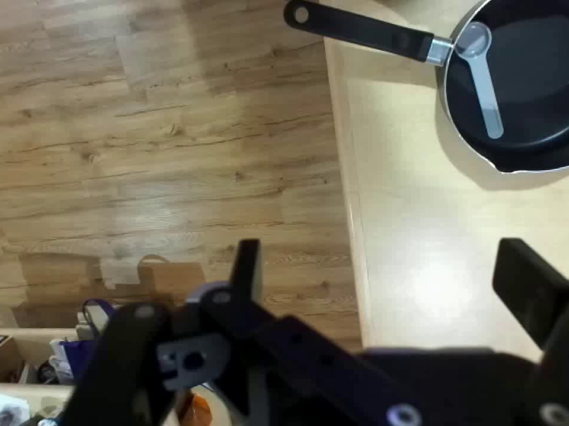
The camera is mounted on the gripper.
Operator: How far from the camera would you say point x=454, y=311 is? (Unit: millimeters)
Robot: About 662mm
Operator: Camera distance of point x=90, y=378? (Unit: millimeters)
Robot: About 87mm
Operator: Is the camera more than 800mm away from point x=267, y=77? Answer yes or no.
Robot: Yes
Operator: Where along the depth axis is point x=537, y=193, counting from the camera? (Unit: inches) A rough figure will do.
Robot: About 22in
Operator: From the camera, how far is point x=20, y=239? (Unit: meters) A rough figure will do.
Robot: About 1.89m
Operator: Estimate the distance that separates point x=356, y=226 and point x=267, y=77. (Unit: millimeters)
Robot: About 885mm
